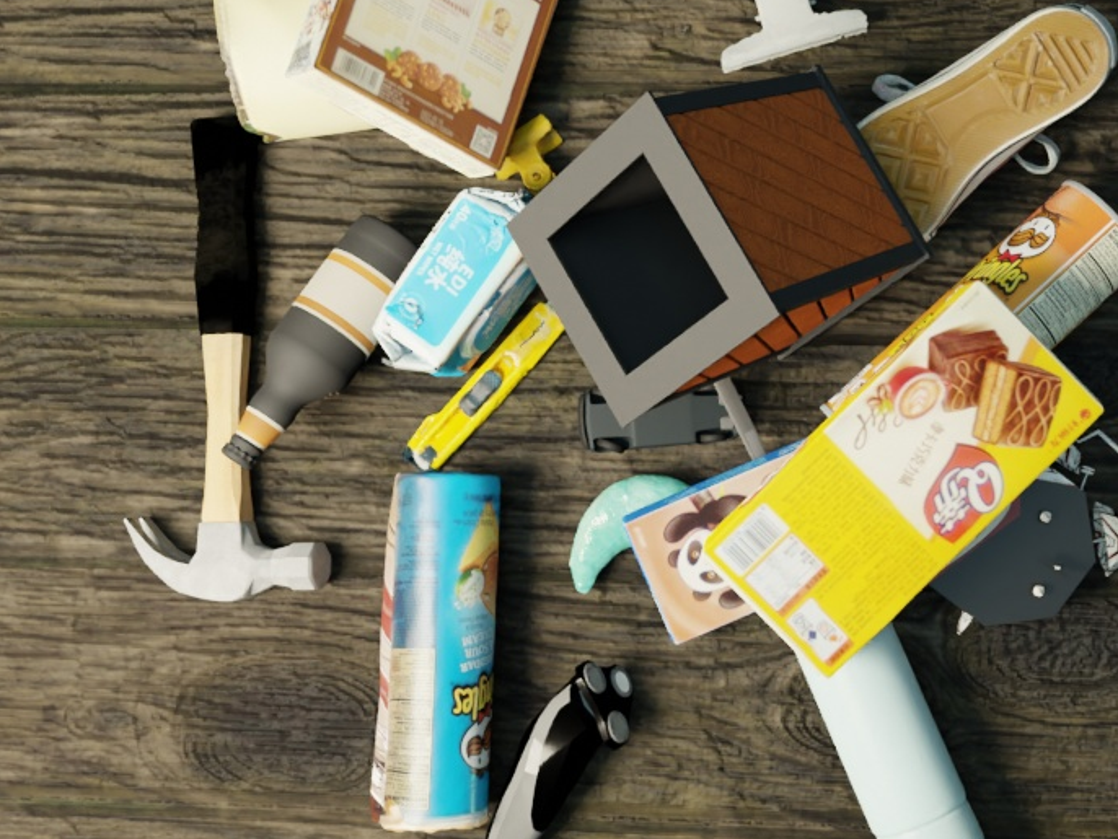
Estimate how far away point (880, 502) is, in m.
0.867
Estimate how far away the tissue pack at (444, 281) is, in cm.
98.0
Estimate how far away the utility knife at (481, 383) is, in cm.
101.8
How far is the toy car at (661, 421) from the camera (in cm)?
99.4
